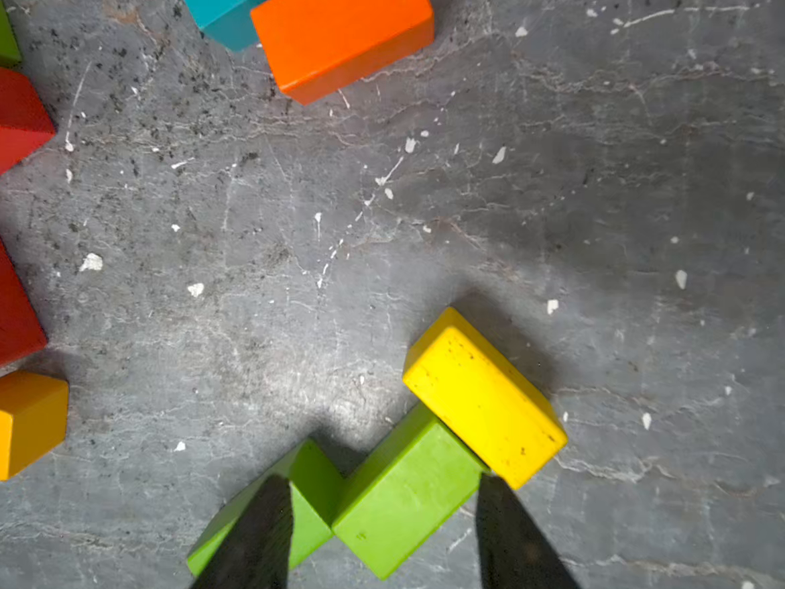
1. From the hand camera, give the orange block at x=352, y=17's vertical offset from the gripper centerline. I need it in centimeters.
up: 8.2
2. Tell me the distance between the camera and the yellow block at x=8, y=417. I need it in centimeters. Digits only.
18.8
3. What lateral offset do the fingertips have to make up to be aligned with the yellow block at x=8, y=417, in centimeters?
left: 16.1
4. Could you work out how far sideways the hand must move to line up with the orange block at x=352, y=17, in centimeters?
left: 1.5
